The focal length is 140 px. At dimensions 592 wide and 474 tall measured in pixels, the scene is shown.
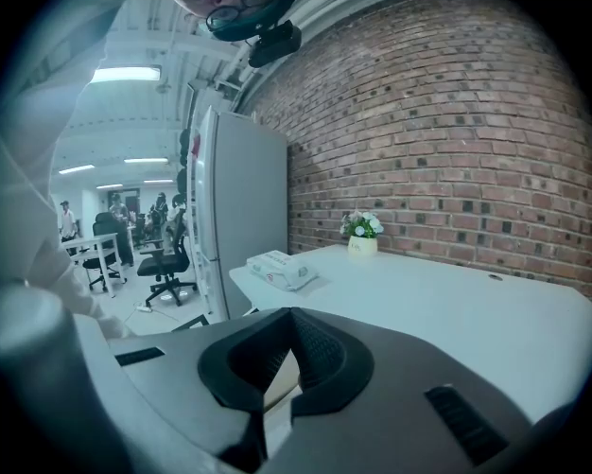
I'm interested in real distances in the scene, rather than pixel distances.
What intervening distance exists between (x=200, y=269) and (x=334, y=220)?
3.673 ft

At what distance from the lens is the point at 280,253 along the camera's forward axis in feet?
1.341

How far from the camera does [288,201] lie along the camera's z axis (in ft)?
3.404

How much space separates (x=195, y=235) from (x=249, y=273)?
93.1cm

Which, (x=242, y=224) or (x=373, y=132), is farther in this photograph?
(x=242, y=224)

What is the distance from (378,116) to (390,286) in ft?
2.414

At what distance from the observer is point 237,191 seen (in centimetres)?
72.5

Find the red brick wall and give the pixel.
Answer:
[447, 136]

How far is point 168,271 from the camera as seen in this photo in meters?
1.228

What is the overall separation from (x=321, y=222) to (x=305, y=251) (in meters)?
0.234

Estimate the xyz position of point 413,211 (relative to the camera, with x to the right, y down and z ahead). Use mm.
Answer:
(486, -105, 490)

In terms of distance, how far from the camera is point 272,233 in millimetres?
921

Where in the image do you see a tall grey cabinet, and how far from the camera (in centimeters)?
(244, 201), 76.2 centimeters

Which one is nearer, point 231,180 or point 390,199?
point 390,199

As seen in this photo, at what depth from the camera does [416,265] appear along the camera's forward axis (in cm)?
42.2

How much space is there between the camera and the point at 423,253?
47.6cm

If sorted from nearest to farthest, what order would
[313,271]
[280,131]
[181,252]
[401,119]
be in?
[313,271] → [401,119] → [280,131] → [181,252]

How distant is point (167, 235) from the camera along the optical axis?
2.913 m

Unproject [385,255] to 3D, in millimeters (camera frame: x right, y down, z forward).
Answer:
(379, 81, 549)
